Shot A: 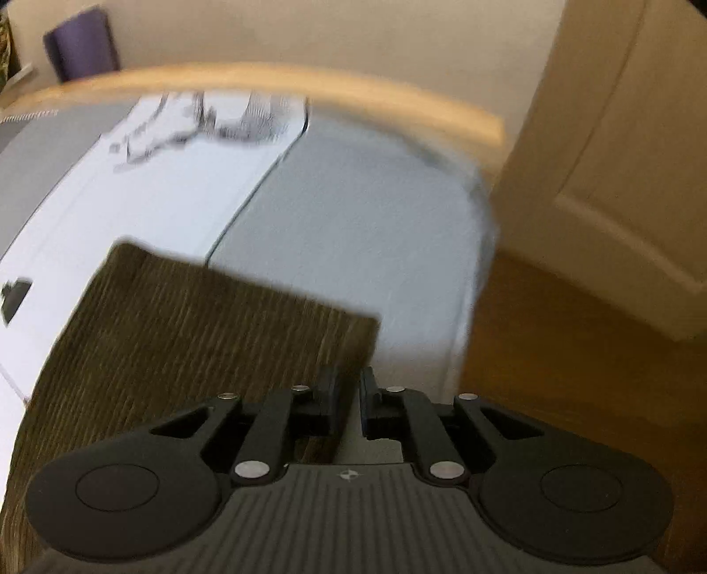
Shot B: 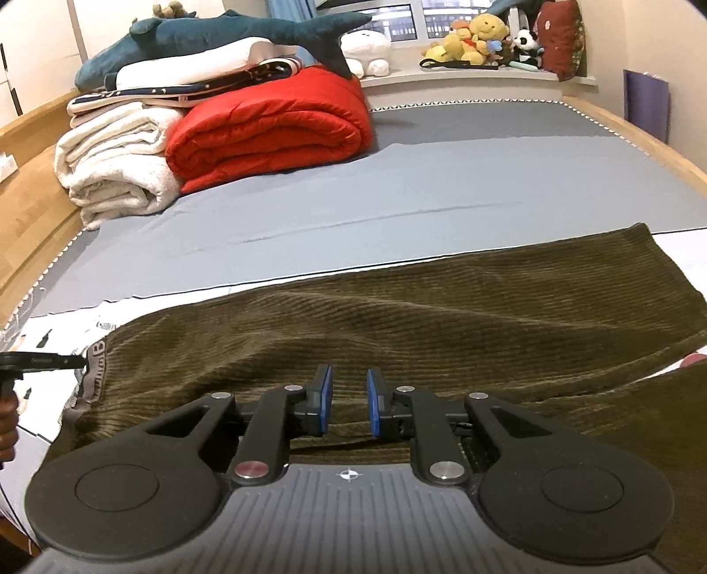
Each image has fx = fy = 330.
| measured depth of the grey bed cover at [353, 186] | 67 centimetres |
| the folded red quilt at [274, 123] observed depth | 72 centimetres |
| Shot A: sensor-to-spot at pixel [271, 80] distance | 34 centimetres |
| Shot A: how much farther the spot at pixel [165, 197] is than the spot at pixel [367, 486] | 22 centimetres |
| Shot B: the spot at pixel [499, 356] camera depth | 29 centimetres |
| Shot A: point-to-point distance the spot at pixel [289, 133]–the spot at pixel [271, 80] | 9 centimetres |
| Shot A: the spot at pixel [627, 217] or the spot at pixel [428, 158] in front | the spot at pixel [428, 158] |
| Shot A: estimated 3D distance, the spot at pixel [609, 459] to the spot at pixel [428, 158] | 32 centimetres |
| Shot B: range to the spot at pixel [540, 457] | 6 centimetres |
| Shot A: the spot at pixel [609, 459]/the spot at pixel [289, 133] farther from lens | the spot at pixel [289, 133] |
